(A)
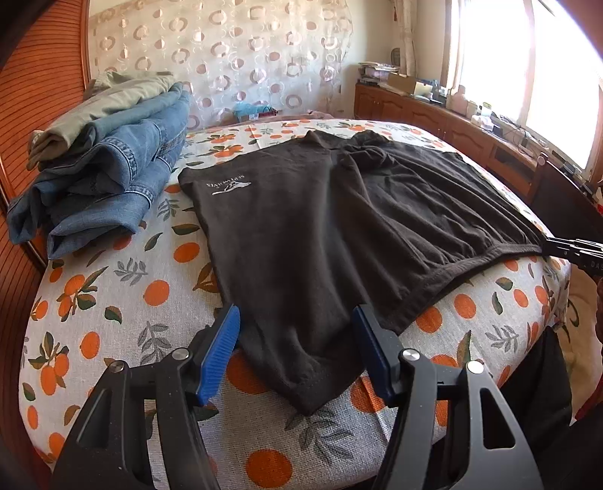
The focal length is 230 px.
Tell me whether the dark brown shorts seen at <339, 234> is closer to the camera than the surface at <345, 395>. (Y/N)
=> N.
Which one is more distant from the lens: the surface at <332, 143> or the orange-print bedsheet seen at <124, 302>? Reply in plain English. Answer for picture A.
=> Between the surface at <332, 143> and the orange-print bedsheet seen at <124, 302>, the one lying at greater depth is the surface at <332, 143>.
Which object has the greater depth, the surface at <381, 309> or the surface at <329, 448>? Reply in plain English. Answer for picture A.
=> Checking the surface at <381, 309> against the surface at <329, 448>, the farther from the camera turns out to be the surface at <381, 309>.
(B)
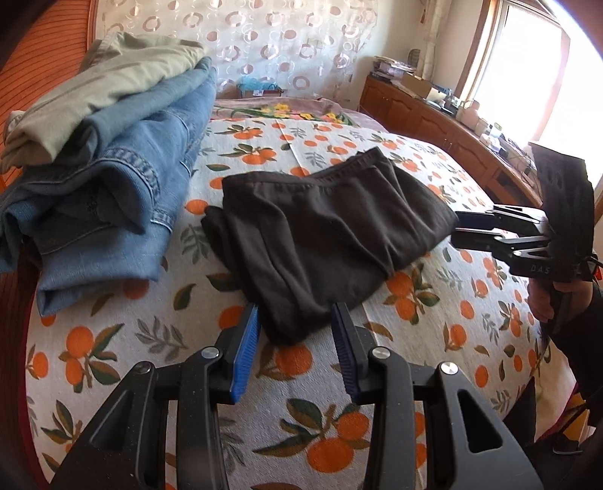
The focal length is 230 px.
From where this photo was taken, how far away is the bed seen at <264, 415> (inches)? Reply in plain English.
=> Judging by eye, the bed seen at <264, 415> is 4.0 inches from the camera.
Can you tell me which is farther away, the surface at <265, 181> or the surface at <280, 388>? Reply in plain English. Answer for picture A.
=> Between the surface at <265, 181> and the surface at <280, 388>, the one lying at greater depth is the surface at <265, 181>.
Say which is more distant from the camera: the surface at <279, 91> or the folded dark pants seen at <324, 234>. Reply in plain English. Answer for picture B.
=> Depth comparison of the surface at <279, 91> and the folded dark pants seen at <324, 234>: the farther is the surface at <279, 91>.
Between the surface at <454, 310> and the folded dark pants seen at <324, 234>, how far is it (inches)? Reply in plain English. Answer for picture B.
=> The Euclidean distance from the folded dark pants seen at <324, 234> to the surface at <454, 310> measures 5.2 inches.
